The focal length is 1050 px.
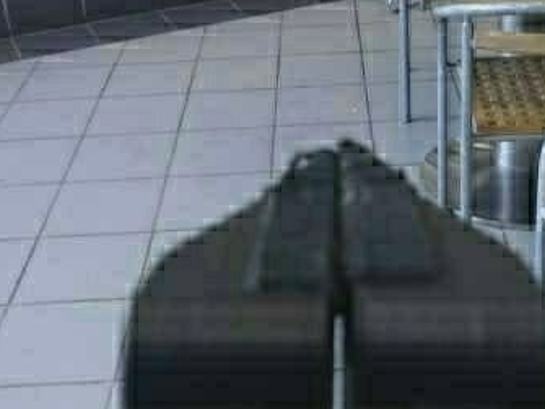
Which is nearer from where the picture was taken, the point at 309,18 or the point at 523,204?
the point at 523,204

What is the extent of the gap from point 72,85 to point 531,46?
172.2cm

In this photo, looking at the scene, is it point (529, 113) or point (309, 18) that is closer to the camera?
point (529, 113)

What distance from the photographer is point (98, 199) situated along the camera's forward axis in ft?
8.37

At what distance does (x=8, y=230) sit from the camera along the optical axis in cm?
246.9

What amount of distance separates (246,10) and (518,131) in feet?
5.94

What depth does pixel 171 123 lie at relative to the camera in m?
2.86

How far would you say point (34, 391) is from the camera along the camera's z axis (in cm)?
197.8

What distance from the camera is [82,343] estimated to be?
2.08 meters

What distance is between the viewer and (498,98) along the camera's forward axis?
2.00m

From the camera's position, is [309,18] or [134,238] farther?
[309,18]

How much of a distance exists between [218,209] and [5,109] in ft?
2.97

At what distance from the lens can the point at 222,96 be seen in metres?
2.97

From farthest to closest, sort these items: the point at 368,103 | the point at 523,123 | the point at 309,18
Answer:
the point at 309,18 > the point at 368,103 > the point at 523,123

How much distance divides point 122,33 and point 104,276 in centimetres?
139.8

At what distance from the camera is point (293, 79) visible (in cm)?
301.5

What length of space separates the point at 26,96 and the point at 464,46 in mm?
1670

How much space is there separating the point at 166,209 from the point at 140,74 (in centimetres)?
81.1

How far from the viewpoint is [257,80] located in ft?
9.98

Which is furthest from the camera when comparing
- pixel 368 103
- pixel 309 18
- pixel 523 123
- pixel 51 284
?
pixel 309 18

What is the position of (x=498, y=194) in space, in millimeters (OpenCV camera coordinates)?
(497, -20, 2307)

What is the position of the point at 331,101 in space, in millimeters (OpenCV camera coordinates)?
(158, -278, 2863)

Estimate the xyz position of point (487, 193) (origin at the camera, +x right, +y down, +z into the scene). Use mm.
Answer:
(475, -24, 2323)
